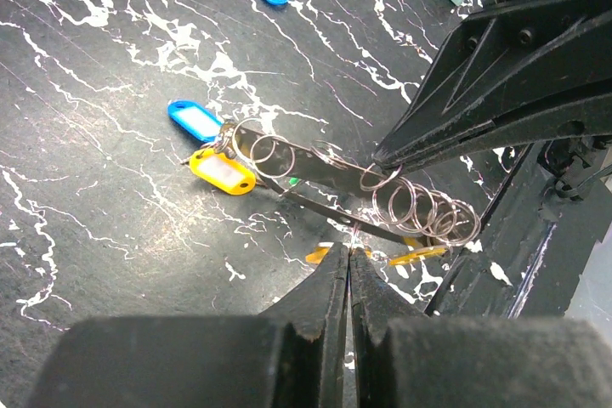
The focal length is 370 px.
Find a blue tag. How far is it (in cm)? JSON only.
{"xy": [189, 114], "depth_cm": 24.3}
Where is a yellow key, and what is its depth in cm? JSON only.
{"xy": [213, 167], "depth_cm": 22.8}
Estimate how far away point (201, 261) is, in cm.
23.8
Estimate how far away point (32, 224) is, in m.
0.208
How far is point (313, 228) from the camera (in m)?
0.272
